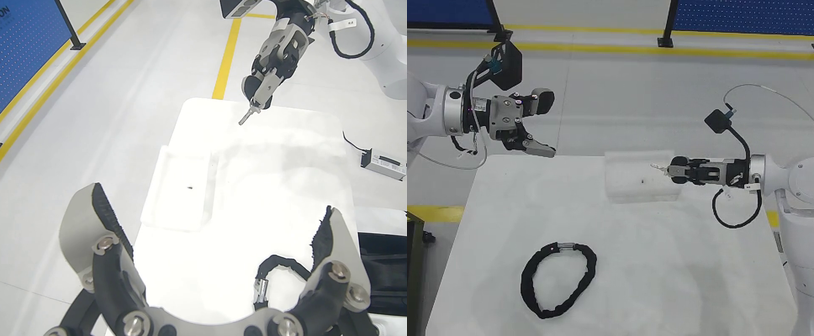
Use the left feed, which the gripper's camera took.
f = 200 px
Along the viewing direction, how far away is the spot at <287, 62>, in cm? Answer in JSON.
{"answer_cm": 29.8}
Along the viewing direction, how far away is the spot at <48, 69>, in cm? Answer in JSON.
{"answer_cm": 224.9}
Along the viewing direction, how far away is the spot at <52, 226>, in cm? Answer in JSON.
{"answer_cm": 121.7}
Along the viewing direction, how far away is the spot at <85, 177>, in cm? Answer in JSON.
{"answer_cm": 141.3}
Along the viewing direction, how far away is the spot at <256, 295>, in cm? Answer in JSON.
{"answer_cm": 43.7}
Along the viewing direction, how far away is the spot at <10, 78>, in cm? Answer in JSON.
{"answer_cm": 178.6}
